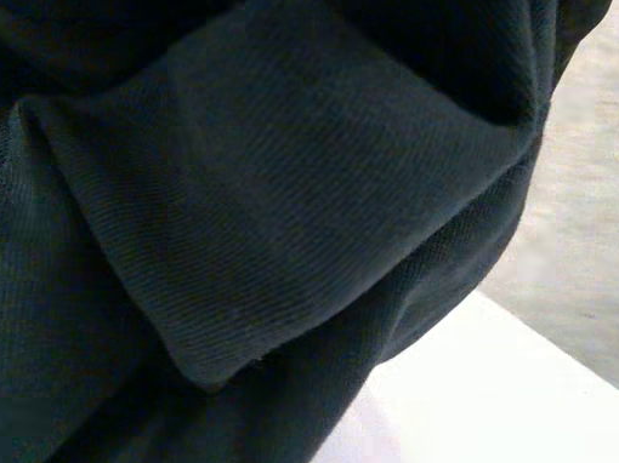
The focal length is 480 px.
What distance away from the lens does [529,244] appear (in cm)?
60.2

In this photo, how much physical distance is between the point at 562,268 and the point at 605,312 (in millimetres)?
105

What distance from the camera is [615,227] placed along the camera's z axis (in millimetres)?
620

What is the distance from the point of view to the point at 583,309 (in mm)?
645

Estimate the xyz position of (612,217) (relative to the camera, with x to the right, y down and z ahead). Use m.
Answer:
(0.397, -0.018, 0.615)

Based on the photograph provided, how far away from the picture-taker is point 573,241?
61.4 centimetres

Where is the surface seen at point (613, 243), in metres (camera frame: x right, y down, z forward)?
(0.406, 0.016, 0.626)

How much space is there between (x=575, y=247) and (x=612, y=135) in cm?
14.9

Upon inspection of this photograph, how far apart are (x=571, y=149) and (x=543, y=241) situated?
0.12 meters

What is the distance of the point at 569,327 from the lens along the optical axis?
649 mm

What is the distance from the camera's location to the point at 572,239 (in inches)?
24.10

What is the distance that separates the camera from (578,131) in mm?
574

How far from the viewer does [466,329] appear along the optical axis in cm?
26.8
